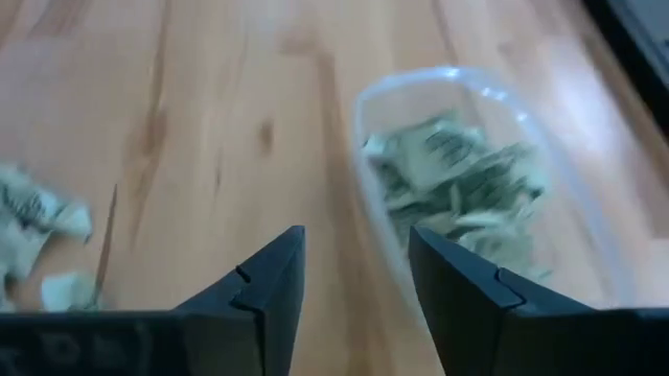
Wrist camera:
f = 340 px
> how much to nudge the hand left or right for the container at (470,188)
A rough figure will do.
Right: 5 cm
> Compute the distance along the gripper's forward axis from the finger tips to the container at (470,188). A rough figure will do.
Approx. 5 cm
